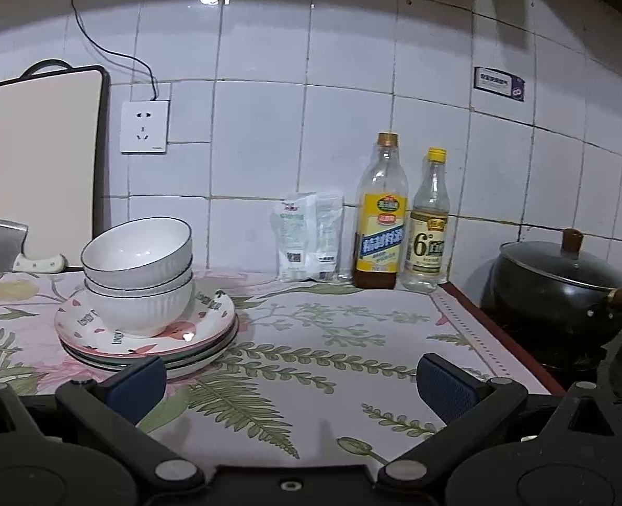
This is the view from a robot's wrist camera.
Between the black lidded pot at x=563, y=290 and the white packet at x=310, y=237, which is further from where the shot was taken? the white packet
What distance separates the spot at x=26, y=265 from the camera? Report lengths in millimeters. Roughly 562mm.
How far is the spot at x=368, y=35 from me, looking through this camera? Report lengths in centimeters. Close to 59.8cm.
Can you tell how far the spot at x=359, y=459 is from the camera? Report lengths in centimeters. 27.4cm from the camera.
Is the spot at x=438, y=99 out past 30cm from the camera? Yes
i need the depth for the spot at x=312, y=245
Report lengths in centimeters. 64.5cm.
